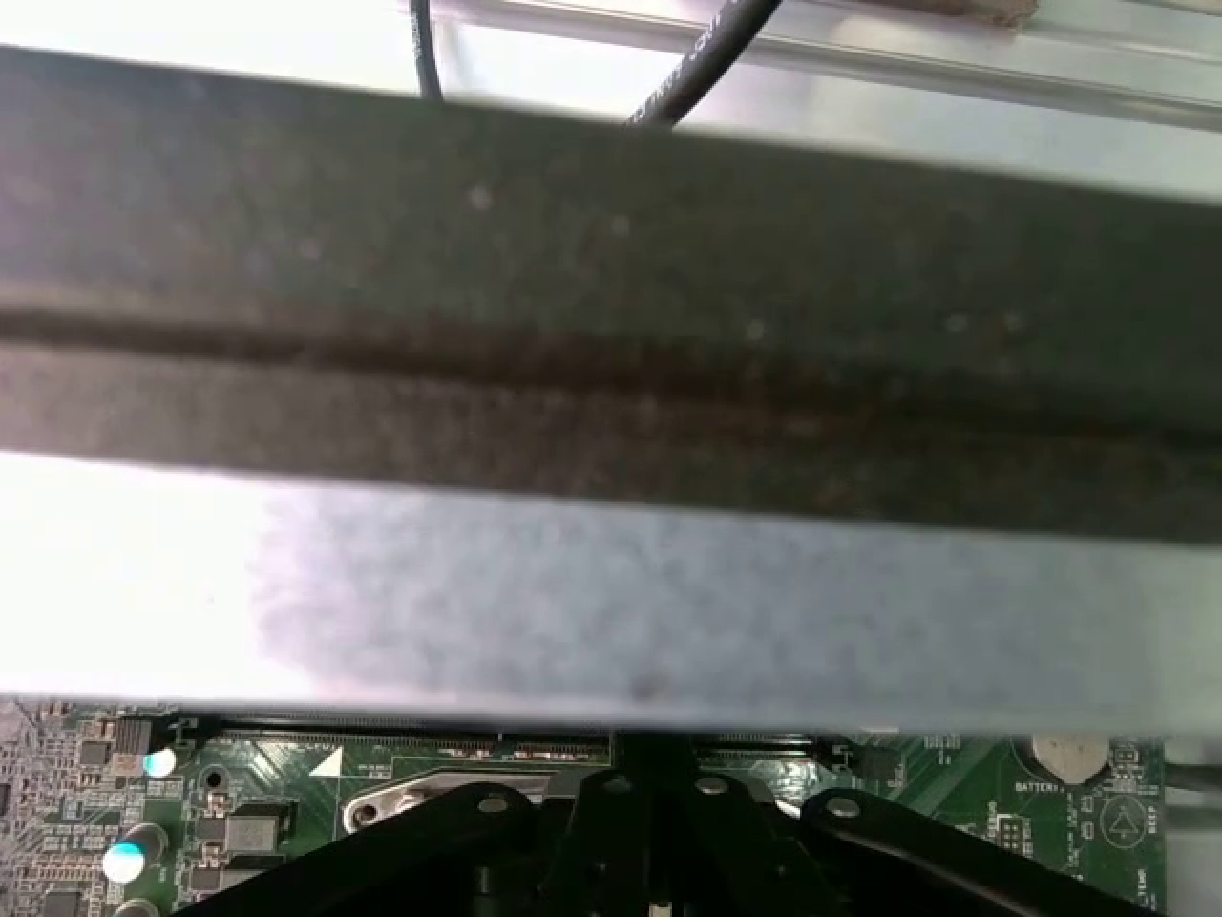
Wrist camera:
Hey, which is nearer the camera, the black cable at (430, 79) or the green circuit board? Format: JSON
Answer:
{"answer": "green circuit board"}
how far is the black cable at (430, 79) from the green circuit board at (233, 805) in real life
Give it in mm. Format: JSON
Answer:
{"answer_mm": 186}
